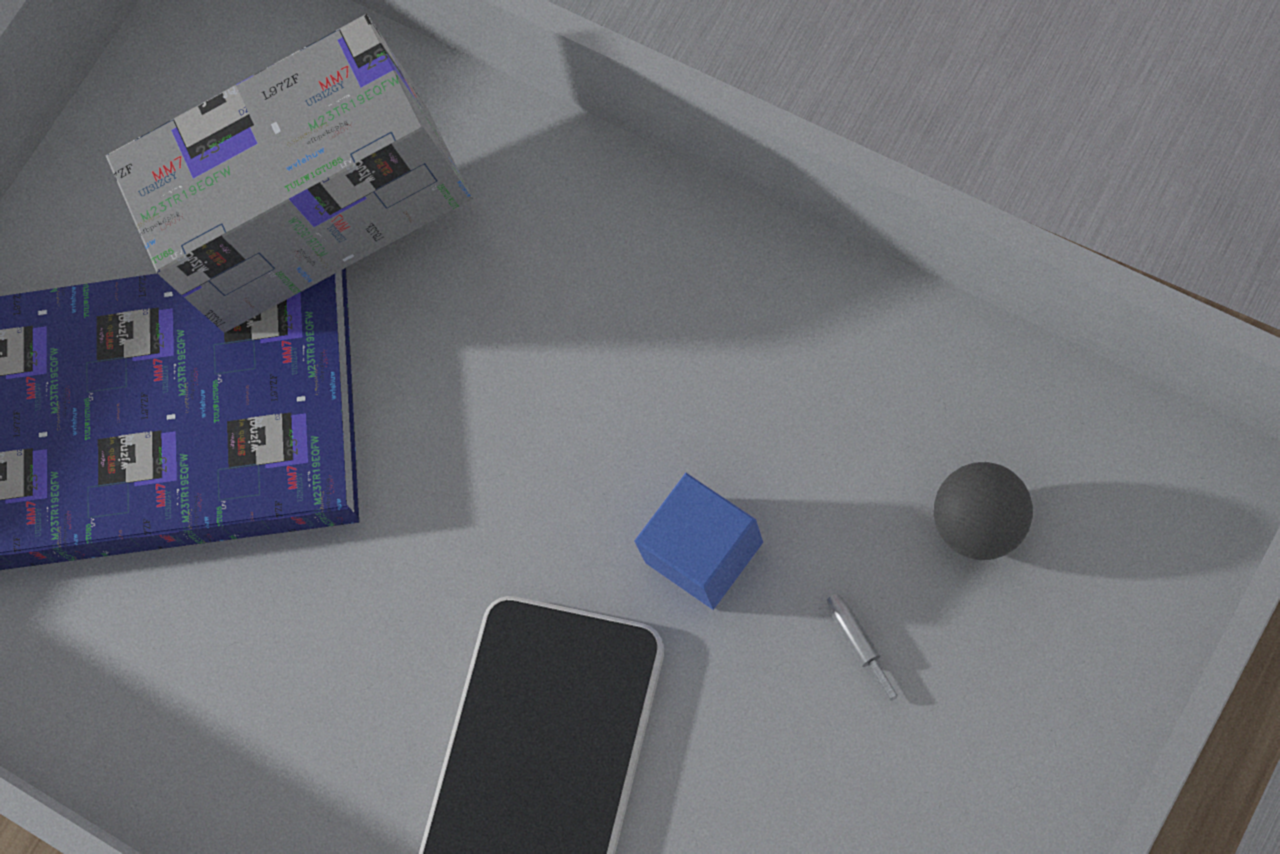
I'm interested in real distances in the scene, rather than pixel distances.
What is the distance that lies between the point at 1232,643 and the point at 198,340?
1.493 feet

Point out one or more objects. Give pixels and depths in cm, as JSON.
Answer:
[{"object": "ball", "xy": [983, 511], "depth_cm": 90.2}]

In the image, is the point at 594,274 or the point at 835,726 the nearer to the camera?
the point at 835,726

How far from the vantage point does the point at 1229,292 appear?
1.79 m

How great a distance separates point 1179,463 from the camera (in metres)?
0.94

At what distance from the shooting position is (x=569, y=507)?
0.97 m

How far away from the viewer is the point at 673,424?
3.196 feet

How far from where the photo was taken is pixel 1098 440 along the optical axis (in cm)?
94.5

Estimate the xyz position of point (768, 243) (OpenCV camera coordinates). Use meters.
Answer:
(0.056, -0.080, 0.995)

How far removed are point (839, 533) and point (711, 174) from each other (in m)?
0.18

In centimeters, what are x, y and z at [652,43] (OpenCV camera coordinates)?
(1.1, -32.5, 193.3)

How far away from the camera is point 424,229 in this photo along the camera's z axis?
1021 mm

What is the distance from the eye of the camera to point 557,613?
0.94m

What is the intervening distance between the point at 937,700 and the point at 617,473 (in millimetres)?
166

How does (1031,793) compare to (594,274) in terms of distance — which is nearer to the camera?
(1031,793)

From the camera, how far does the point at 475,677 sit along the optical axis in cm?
94.1

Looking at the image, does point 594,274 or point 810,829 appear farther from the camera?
point 594,274

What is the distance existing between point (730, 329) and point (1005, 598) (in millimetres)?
166
